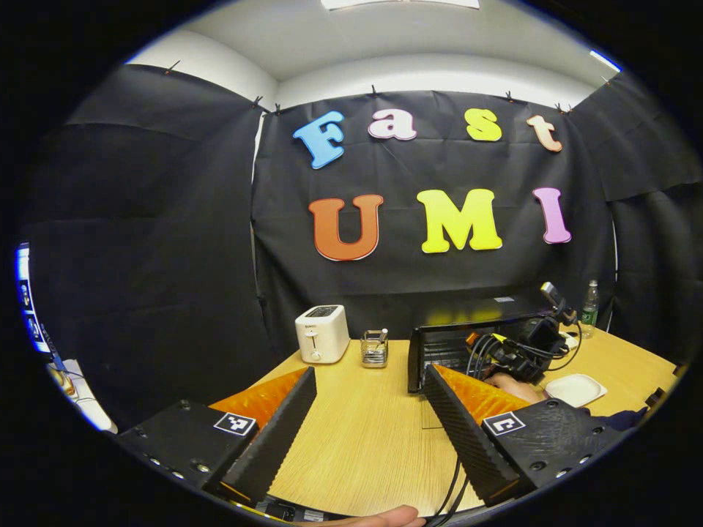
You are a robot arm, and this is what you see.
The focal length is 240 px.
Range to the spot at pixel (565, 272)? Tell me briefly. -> Maybe 699mm.
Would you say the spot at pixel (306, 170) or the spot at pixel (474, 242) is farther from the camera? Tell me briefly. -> the spot at pixel (306, 170)
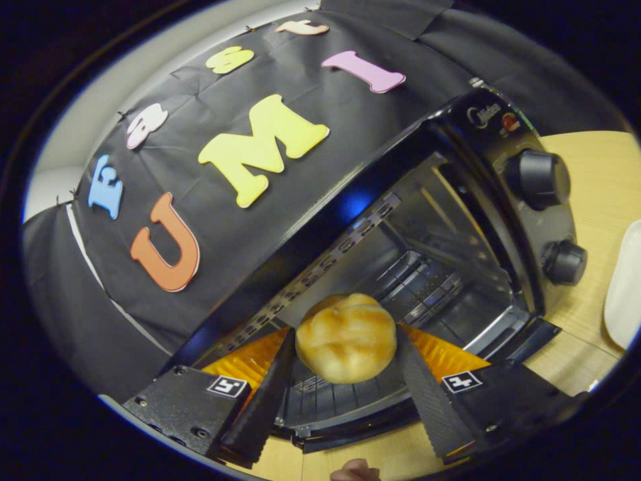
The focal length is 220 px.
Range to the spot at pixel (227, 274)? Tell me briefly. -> Maybe 600mm.
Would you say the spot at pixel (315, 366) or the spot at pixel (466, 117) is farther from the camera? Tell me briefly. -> the spot at pixel (315, 366)
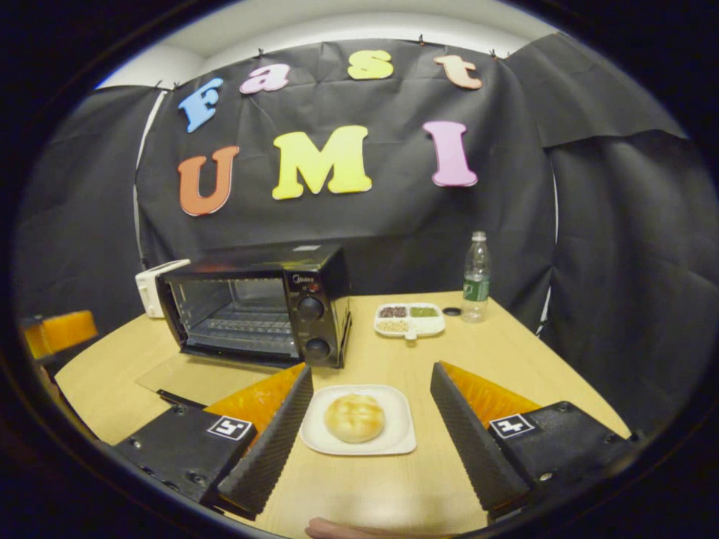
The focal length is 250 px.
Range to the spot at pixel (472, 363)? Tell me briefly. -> Maybe 358mm.
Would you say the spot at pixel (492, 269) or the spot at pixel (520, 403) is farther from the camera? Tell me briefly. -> the spot at pixel (492, 269)
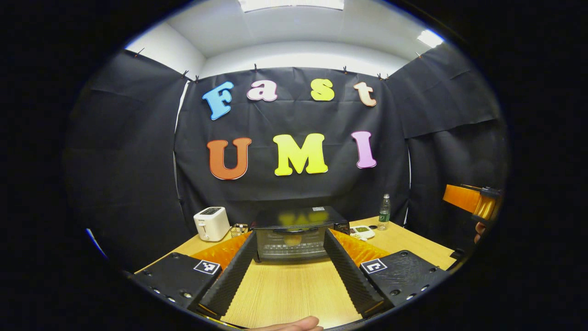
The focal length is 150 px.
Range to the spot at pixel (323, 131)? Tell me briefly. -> Maybe 943mm.
